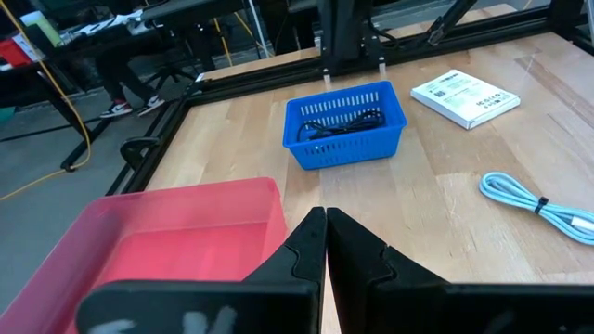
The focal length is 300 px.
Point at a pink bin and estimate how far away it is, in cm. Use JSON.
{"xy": [200, 232], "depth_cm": 38.2}
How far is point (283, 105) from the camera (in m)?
0.569
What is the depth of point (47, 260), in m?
0.319
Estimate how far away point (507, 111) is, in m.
0.406
